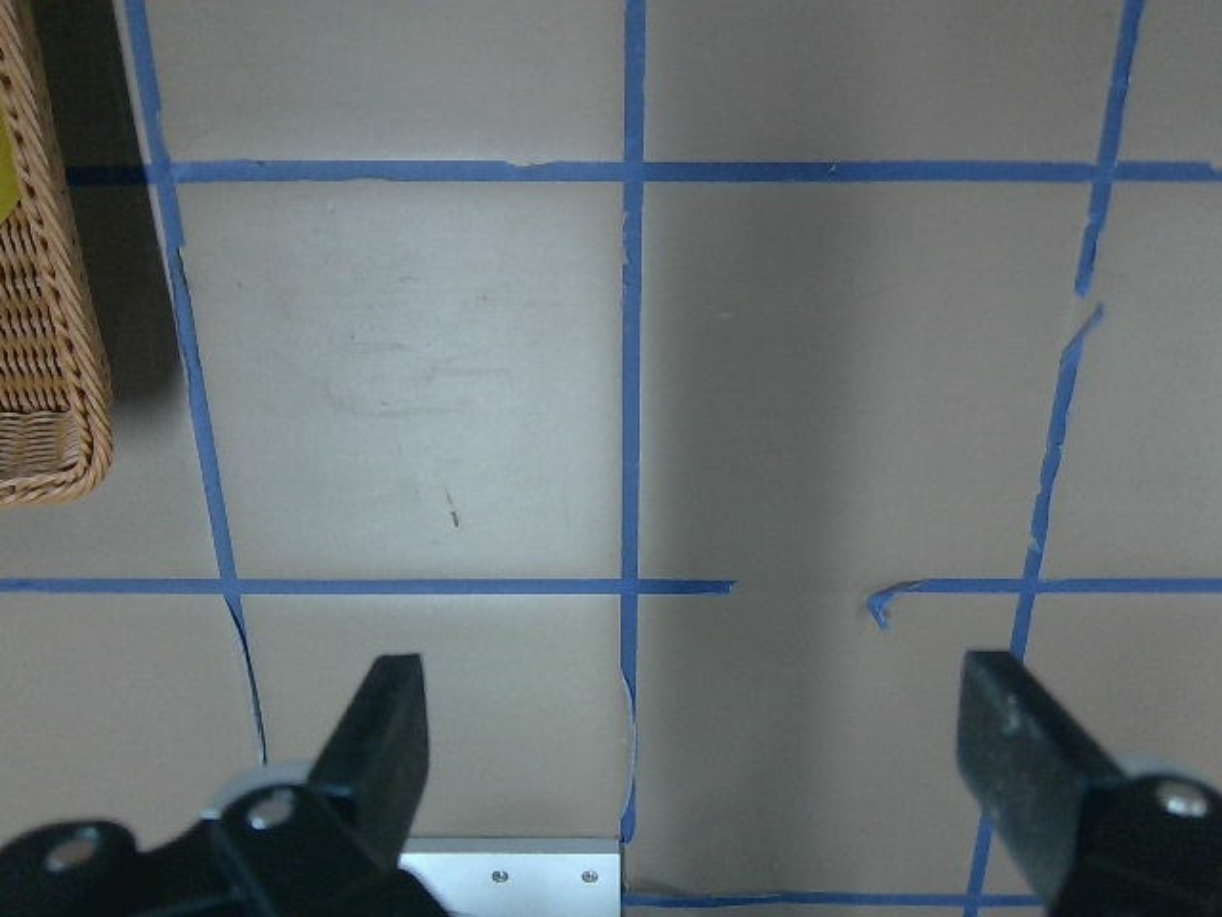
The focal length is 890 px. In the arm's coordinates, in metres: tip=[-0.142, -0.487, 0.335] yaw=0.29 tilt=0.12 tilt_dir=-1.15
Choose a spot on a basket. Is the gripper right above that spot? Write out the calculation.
Basket: at (52, 358)
Spot straight below the gripper: (650, 326)
Offset right in the picture: about -0.310 m
Offset up in the picture: about -0.004 m
Picture right, in the arm's axes = (cos(yaw), sin(yaw)) = (cos(0.29), sin(0.29)) = (0.958, 0.286)
Picture up, in the arm's axes = (-sin(yaw), cos(yaw)) = (-0.286, 0.958)
Move = offset right * picture right + offset up * picture up = -0.310 * (0.958, 0.286) + (-0.004) * (-0.286, 0.958) = (-0.296, -0.092) m
Target = tip + move = (-0.142, -0.487) + (-0.296, -0.092) = (-0.438, -0.579) m
Distance to move = sqrt((-0.296)^2 + (-0.092)^2) = 0.310 m
Lined up (within 0.02 m)? 0.310 >= 0.02, so no
